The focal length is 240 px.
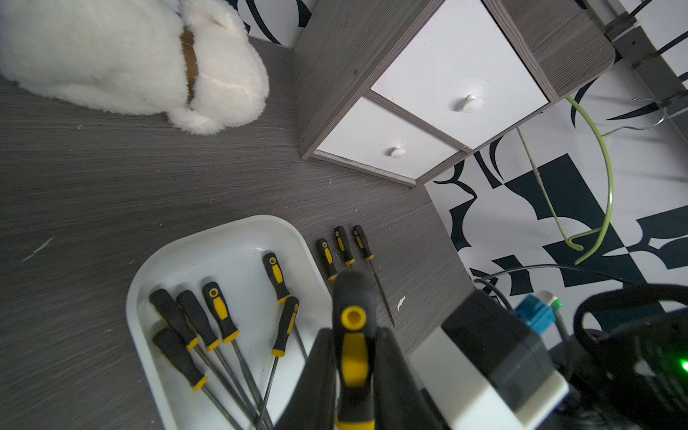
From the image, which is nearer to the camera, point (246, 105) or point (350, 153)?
point (246, 105)

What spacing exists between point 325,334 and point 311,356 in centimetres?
1.0

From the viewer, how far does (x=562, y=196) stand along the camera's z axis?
539mm

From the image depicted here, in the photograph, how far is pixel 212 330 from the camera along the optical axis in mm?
248

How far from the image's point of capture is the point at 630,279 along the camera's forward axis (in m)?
0.498

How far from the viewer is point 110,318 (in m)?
0.215

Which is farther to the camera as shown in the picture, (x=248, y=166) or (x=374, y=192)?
(x=374, y=192)

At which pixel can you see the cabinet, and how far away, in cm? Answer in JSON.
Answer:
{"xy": [447, 74], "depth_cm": 32.1}

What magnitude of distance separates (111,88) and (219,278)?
20.8cm

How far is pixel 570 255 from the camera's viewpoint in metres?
0.554

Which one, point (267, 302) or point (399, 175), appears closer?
point (267, 302)

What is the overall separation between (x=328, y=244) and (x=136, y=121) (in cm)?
29.3

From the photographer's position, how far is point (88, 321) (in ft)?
0.676

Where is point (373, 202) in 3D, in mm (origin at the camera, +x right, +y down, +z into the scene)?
(49, -9, 514)

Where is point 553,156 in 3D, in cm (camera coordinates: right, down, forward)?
(45.3, -10.6, 53.6)

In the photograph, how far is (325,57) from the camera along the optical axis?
41.2cm

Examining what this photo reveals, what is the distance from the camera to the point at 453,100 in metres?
0.366

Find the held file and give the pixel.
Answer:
[354, 297]

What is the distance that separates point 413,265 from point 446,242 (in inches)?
6.95

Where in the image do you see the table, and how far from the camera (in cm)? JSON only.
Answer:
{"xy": [112, 185], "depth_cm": 25.1}
